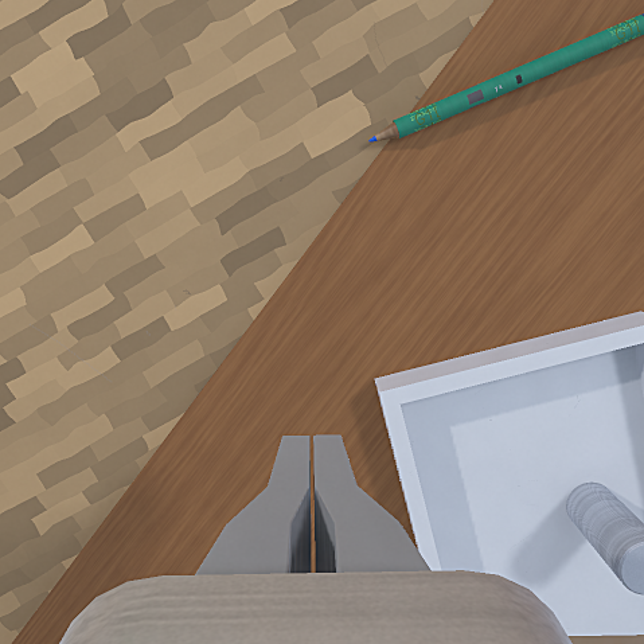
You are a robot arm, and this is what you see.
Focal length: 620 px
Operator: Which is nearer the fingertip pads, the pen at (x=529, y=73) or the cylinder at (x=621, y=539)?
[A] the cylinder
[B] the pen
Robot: [A] the cylinder
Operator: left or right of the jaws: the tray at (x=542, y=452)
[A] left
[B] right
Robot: [B] right
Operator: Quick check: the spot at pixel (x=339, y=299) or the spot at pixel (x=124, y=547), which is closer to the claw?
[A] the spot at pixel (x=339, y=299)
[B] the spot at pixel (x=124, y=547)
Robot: [A] the spot at pixel (x=339, y=299)
